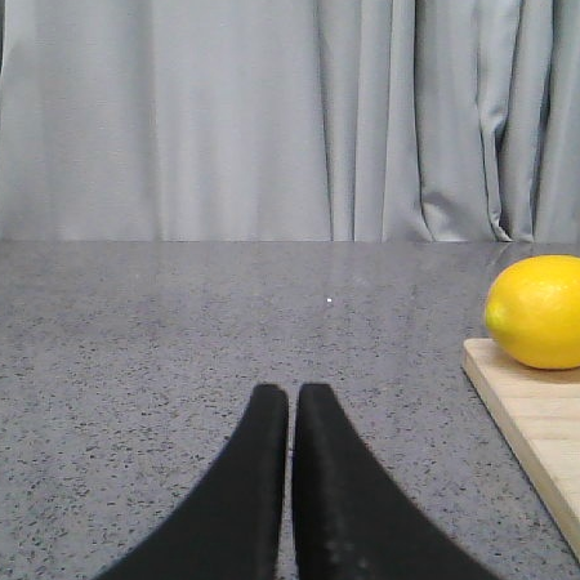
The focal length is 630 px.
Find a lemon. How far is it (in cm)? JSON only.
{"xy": [557, 309], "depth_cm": 34.0}
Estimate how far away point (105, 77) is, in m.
0.686
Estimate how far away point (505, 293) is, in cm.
35.7
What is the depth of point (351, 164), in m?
0.721
